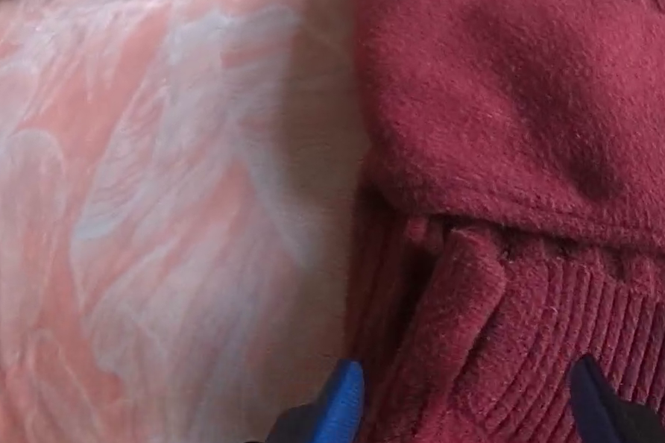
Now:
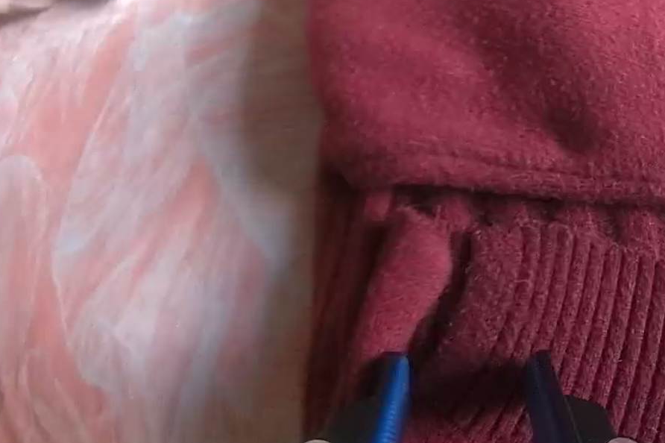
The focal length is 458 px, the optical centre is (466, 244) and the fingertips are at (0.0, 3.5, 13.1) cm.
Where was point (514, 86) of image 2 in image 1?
[544, 135]
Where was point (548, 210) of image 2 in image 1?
[563, 249]
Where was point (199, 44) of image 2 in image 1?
[237, 47]
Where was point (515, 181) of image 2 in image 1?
[540, 221]
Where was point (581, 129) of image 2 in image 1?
[598, 180]
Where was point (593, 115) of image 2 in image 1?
[610, 169]
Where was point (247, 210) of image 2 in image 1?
[282, 219]
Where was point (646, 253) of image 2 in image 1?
[647, 293]
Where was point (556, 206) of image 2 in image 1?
[571, 246]
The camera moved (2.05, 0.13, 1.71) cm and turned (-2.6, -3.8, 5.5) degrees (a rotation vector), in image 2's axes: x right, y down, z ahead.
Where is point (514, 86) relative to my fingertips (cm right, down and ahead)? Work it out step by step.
Match in image 1: (544, 135)
Lens distortion: small
Corrected for the turn = (544, 135) rotated by (2.6, 3.8, -5.5) degrees = (565, 103)
Disparity in x = 565 − 514 = 51 px
Pixels from centre = 565 − 466 = 99 px
Depth = (focal length × move right − pixels from centre × move ahead) / disparity = (458 × 2.05 − 99 × 1.71) / 51 = (938.9 − 169.29) / 51 = 769.61 / 51 = 15.1 cm
Right of the camera ≈ 1.7 cm
Down from the camera ≈ -5.5 cm
From the fingertips = (right, down, depth) − fingertips = (1.7, -5.5, 15.1) − (0.0, 3.5, 13.1) = (1.7, -9.0, 2.0) cm
Between the fingers? no
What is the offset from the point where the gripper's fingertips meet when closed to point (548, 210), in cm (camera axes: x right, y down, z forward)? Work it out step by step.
Match in image 1: (563, 249)
Lens distortion: small
Corrected for the turn = (563, 249) rotated by (2.6, 3.8, -5.5) degrees = (594, 217)
Disparity in x = 594 − 548 = 46 px
Pixels from centre = 594 − 466 = 128 px
Depth = (focal length × move right − pixels from centre × move ahead) / disparity = (458 × 2.05 − 128 × 1.71) / 46 = (938.9 − 218.88) / 46 = 720.02 / 46 = 15.7 cm
Right of the camera = (x − centre x) × depth / focal length = (548 − 466) × 15.7 / 458 = 2.8 cm
Down from the camera = (y − centre y) × depth / focal length = (210 − 244) × 15.7 / 458 = -1.2 cm
From the fingertips = (right, down, depth) − fingertips = (2.8, -1.2, 15.7) − (0.0, 3.5, 13.1) = (2.8, -4.7, 2.6) cm
Between the fingers? no
